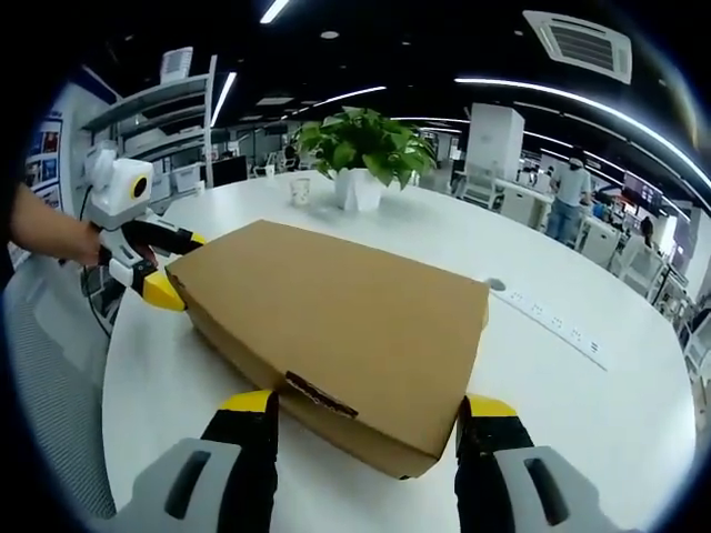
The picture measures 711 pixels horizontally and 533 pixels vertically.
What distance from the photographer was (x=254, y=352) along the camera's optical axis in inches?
4.41

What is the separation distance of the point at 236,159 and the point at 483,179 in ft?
10.231

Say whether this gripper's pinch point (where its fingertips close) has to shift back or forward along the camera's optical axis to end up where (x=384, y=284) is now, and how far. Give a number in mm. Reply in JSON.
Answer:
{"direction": "forward", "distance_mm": 39}

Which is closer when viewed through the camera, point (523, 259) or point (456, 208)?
point (523, 259)

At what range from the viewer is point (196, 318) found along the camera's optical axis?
17.3 cm

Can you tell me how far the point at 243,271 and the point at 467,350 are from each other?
0.174m

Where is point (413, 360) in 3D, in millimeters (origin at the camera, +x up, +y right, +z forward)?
(-37, 24, 111)

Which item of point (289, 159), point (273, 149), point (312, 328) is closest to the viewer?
point (312, 328)

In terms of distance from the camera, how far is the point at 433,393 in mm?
95

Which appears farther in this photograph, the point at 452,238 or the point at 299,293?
the point at 452,238

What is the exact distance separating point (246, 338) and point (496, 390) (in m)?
0.226

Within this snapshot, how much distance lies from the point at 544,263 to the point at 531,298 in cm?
22.2

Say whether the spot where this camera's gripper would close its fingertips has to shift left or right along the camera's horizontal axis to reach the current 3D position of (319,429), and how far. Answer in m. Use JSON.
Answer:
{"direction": "left", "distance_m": 0.040}

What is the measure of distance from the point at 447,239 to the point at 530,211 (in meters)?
2.707

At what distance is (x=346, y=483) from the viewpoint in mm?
125

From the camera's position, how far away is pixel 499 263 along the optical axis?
43.5 cm

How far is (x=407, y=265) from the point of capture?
189 mm

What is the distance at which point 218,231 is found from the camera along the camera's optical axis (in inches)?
20.26

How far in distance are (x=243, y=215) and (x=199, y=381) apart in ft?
1.891

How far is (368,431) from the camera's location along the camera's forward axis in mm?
86

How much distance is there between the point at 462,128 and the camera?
4.592m

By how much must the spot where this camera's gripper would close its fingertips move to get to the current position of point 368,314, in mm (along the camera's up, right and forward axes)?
(38, -10, 12)

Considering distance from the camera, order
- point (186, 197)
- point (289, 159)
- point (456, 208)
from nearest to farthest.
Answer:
1. point (456, 208)
2. point (186, 197)
3. point (289, 159)

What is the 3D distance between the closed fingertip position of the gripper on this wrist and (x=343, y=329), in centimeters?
3.9

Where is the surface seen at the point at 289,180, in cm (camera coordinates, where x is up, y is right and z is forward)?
(60.4, -43.6, 119.8)

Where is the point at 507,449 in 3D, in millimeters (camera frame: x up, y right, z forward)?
(-56, 48, 55)

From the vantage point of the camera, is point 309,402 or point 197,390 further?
point 197,390
